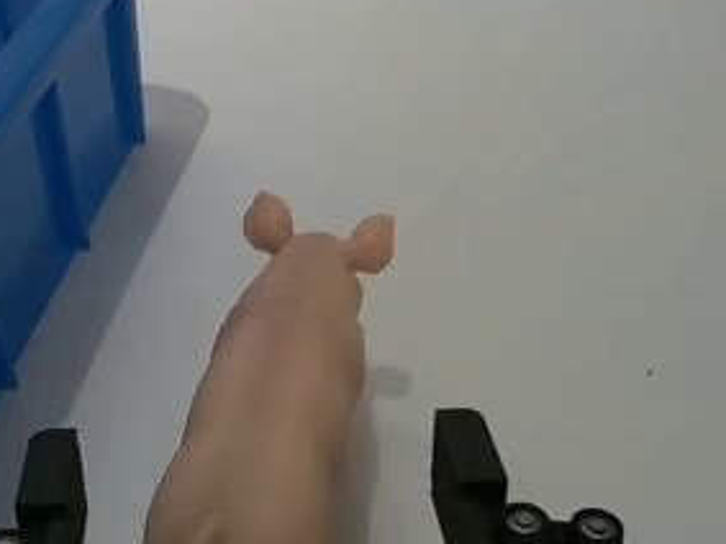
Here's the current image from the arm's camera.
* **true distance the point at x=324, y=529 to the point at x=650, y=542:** 8.5 centimetres
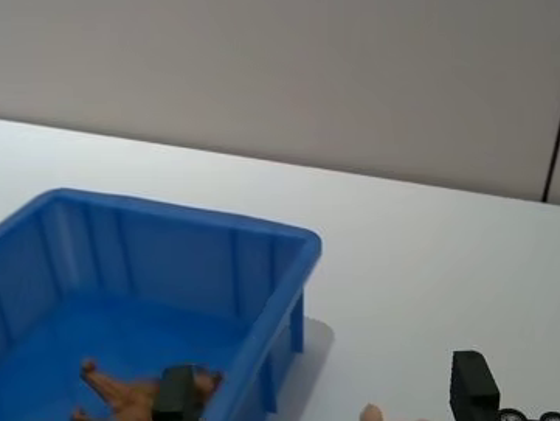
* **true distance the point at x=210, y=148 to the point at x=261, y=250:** 27.1 centimetres
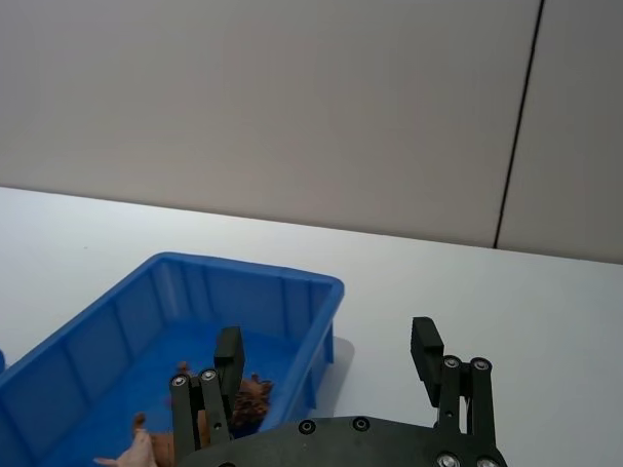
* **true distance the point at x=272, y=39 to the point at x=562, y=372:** 44.3 centimetres
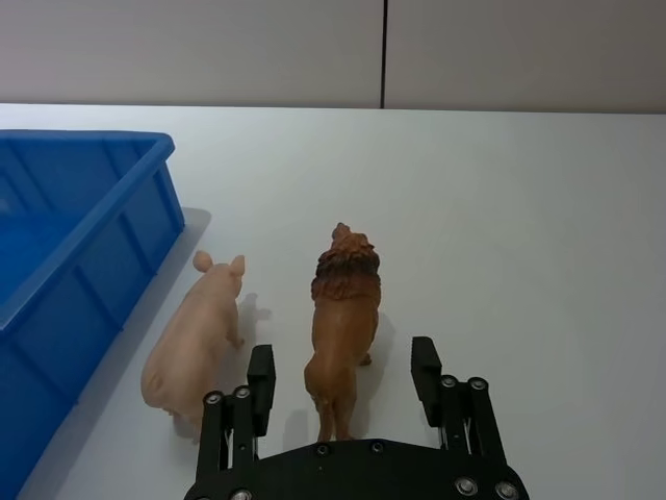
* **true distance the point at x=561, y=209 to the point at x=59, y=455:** 36.1 centimetres
